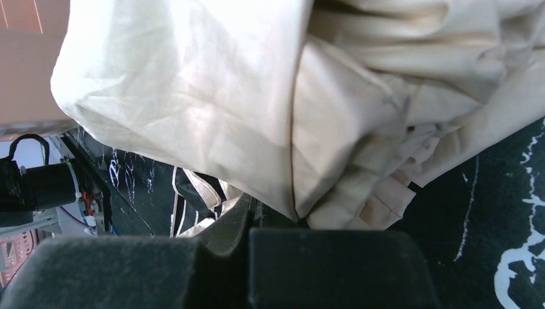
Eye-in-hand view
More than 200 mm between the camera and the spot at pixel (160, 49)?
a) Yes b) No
b)
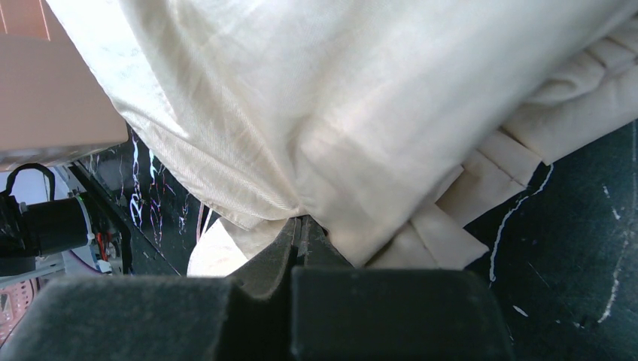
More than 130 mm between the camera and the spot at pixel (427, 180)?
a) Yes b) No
b)
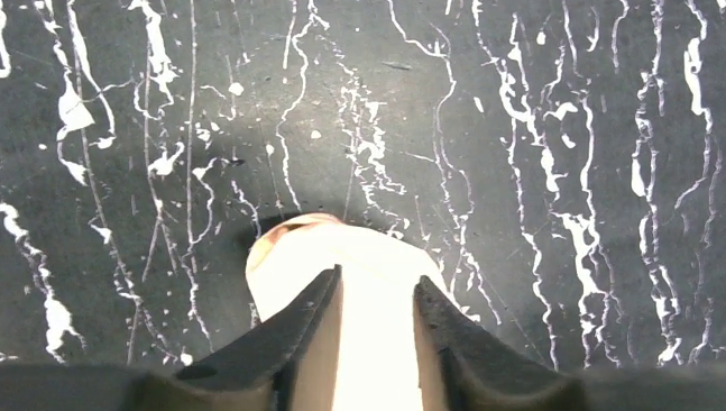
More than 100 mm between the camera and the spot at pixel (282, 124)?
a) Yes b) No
a)
